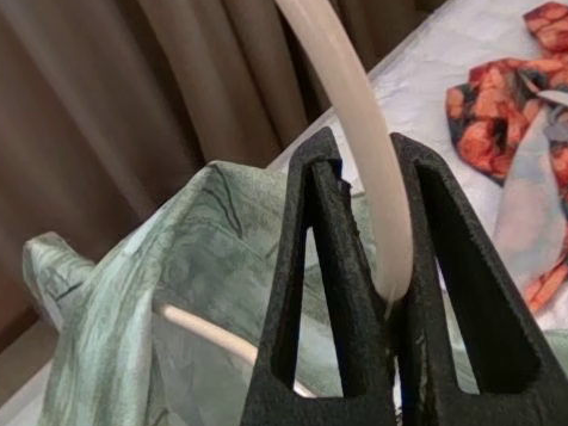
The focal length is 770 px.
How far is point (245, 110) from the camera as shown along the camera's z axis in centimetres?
178.7

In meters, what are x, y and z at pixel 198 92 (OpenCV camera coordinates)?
(-0.191, -0.272, 1.715)

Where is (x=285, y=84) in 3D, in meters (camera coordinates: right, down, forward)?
(0.004, -0.305, 1.795)

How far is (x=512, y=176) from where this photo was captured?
94.2 centimetres

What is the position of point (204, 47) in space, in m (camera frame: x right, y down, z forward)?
(-0.171, -0.359, 1.645)

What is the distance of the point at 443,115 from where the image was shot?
1.071 metres

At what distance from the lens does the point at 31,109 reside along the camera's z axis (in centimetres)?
165.3

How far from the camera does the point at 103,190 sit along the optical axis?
185.4 cm

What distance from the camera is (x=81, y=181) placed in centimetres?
180.9

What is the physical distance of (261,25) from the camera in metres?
1.693

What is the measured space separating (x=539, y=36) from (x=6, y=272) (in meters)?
1.301

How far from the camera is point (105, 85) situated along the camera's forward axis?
174.4cm

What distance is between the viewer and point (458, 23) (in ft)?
3.932
